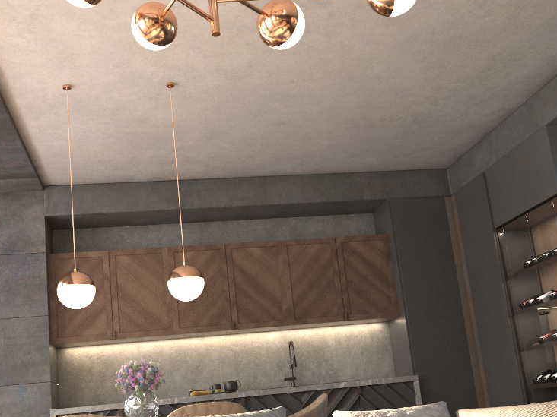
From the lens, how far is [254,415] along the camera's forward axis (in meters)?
2.56

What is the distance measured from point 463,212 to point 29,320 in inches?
170

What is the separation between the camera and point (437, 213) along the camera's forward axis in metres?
6.99

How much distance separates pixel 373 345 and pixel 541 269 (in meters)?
2.02

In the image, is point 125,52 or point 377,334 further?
point 377,334

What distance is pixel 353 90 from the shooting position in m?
5.21

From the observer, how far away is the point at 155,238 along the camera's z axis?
6886 millimetres

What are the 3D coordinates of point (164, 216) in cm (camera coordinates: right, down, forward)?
(-114, 9, 671)

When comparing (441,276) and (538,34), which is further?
(441,276)

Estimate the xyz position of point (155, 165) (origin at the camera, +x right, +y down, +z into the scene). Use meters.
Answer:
(-1.13, -0.39, 6.18)

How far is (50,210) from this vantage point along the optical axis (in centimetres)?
629

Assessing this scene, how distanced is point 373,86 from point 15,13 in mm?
2585

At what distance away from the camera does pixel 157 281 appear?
641 centimetres

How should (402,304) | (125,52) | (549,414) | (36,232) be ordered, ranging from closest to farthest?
(549,414), (125,52), (36,232), (402,304)

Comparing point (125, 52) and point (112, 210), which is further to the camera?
point (112, 210)

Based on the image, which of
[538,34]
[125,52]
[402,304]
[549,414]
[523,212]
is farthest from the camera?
[402,304]

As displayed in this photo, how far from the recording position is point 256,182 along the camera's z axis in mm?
6754

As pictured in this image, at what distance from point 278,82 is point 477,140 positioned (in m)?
2.47

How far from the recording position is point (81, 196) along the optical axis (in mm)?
6385

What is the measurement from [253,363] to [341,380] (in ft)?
3.02

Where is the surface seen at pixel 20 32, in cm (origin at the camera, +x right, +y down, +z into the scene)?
(-150, -102, 397)

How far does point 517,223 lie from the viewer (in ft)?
19.4

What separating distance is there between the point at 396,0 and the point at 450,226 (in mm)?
4835
